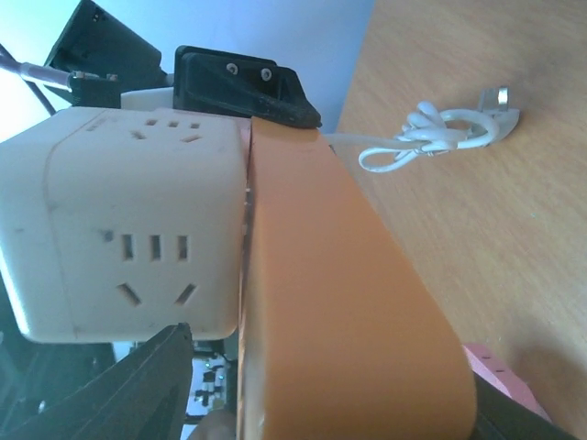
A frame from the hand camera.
* **viewer distance to pixel 554,302:** 234 mm
* **viewer distance to pixel 29,134:** 97 mm
* **viewer distance to pixel 80,56:** 225 mm
* **viewer distance to pixel 502,258:** 279 mm
* **viewer distance to pixel 235,77:** 185 mm
